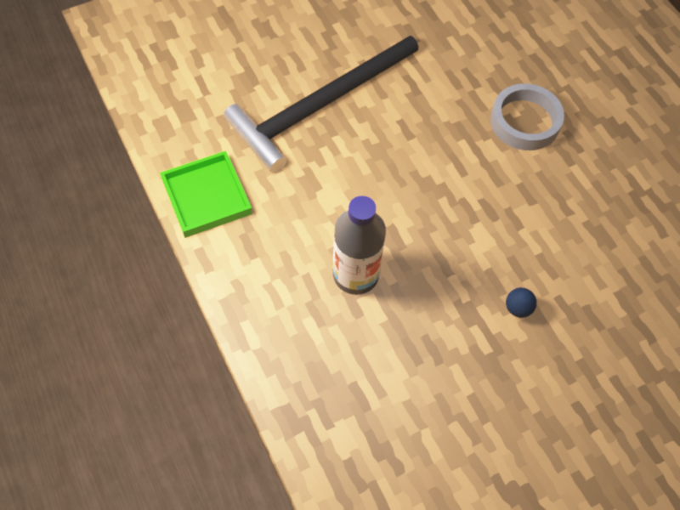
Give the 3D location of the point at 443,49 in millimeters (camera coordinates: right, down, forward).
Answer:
(152, -301, 1194)

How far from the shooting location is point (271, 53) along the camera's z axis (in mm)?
1182

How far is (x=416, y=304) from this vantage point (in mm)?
1003

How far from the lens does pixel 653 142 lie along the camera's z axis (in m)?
1.126

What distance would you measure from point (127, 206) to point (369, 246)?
1.366 metres

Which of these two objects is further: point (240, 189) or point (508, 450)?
point (240, 189)

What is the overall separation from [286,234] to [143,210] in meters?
1.174

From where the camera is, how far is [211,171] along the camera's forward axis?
108.2 cm

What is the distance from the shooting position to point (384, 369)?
96.3cm

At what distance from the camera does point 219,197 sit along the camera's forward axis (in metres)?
1.064

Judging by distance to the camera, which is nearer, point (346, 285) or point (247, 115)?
point (346, 285)

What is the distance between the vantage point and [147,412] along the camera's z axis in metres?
1.878

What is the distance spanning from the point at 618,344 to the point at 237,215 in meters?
0.499

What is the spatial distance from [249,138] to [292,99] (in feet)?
0.335

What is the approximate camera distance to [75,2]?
2457 mm

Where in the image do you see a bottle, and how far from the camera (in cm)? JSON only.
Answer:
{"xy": [358, 246], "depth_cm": 90.3}

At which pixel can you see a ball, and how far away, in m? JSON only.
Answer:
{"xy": [521, 303], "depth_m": 0.969}

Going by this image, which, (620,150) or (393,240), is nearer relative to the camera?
(393,240)

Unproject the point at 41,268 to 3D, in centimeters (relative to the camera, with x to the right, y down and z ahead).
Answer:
(-75.0, 3.3, 204.2)
